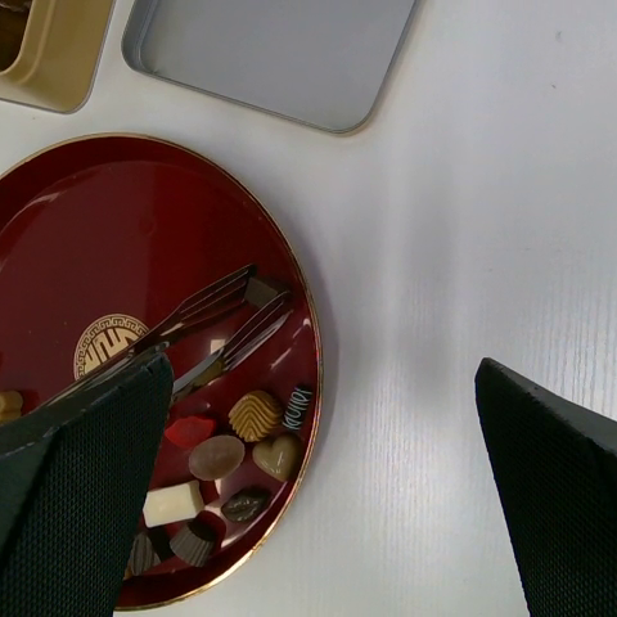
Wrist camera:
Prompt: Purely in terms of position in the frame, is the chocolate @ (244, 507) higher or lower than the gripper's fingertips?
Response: Lower

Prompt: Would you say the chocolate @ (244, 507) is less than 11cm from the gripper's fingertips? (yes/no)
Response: No

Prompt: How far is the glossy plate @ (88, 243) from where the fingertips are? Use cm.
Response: 26.9

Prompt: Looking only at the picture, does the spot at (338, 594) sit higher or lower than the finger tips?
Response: Lower

